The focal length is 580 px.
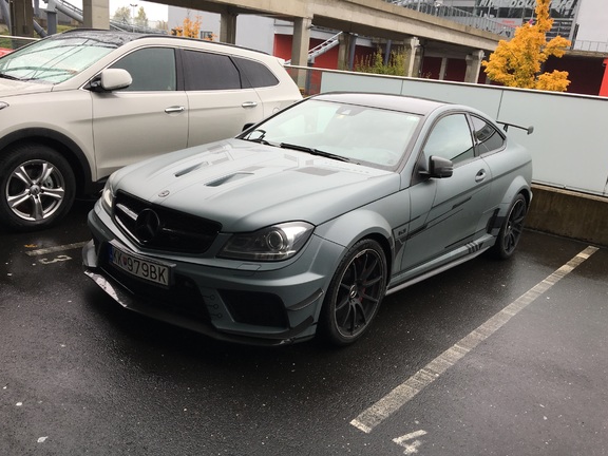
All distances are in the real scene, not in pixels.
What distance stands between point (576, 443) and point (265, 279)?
6.07 feet

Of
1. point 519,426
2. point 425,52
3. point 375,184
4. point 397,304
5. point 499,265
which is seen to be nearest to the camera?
point 519,426

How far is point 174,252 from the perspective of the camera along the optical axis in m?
3.36

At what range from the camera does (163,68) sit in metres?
6.00

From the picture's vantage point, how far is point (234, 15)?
35.5 metres

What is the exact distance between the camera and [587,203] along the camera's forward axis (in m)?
6.99

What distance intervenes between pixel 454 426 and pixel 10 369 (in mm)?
2434

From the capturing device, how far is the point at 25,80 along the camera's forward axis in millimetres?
5429

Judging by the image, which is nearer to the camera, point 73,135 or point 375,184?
point 375,184

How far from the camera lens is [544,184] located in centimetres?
748

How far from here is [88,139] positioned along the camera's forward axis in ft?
17.6

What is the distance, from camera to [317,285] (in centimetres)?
331

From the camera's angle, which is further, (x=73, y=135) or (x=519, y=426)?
(x=73, y=135)

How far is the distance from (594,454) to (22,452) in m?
2.78

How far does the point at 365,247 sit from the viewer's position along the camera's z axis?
3652mm

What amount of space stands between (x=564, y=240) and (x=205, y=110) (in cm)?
452

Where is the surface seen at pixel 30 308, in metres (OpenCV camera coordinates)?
(-1.85, 0.55, 3.88)

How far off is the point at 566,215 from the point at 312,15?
104 feet

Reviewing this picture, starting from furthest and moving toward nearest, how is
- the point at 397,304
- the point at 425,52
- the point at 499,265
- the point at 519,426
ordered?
the point at 425,52 > the point at 499,265 > the point at 397,304 > the point at 519,426

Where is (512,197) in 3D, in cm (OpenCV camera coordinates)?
(196, -28, 549)

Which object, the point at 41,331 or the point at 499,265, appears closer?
the point at 41,331

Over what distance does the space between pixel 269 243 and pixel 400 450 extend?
1.27 meters

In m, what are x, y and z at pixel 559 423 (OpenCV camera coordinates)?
(1.41, 1.08, 3.22)
